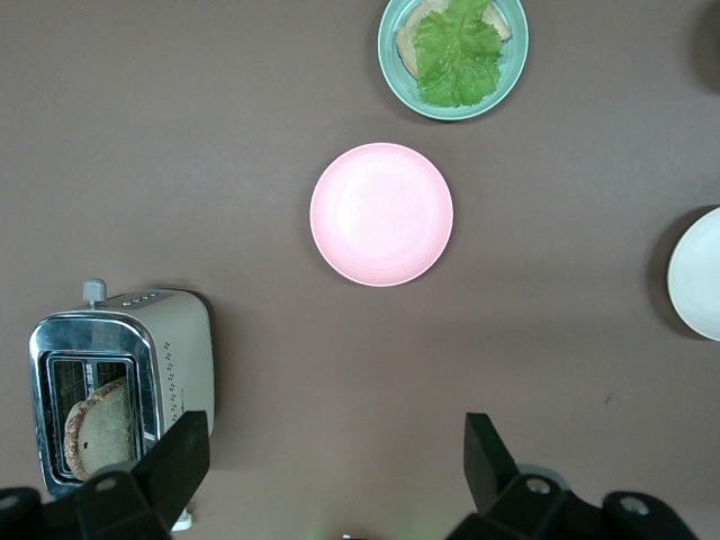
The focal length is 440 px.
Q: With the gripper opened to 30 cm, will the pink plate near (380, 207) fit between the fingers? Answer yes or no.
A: yes
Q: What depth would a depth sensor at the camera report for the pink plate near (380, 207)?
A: Estimated at 63.0 cm.
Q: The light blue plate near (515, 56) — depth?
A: It's about 57.9 cm away.
